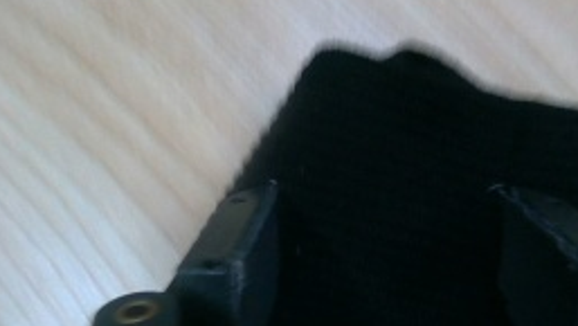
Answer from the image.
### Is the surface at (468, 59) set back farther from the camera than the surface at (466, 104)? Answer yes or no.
yes

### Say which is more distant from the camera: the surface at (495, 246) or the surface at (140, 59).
the surface at (140, 59)

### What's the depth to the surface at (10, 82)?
0.144 metres

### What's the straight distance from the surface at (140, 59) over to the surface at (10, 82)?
0.035 metres

